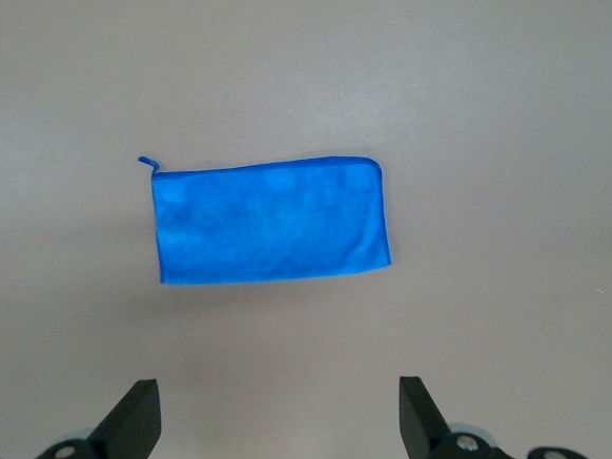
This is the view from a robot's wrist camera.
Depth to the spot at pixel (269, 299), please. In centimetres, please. I'd estimate 53.8 cm.
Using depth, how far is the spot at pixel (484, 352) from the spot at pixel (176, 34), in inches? Looks like 22.3 in.
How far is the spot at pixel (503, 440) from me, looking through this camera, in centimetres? It's about 57.7 cm away.
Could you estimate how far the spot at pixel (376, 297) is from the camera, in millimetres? That's 537 mm.
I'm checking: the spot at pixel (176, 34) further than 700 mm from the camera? no
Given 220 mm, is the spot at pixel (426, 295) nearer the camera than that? no
